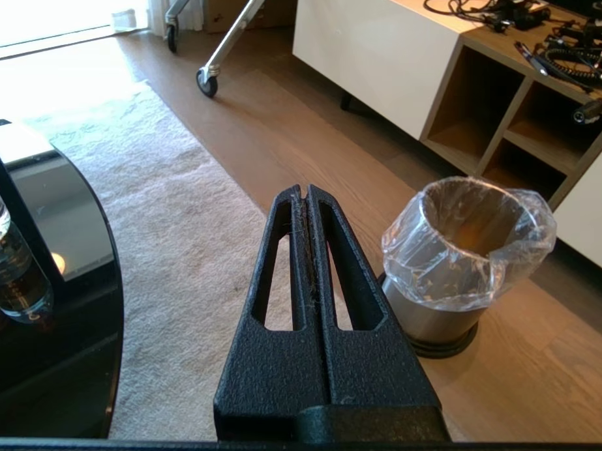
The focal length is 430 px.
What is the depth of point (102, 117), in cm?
137.1
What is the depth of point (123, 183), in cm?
117.0
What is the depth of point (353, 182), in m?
1.238
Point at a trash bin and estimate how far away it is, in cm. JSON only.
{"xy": [463, 255], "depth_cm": 65.3}
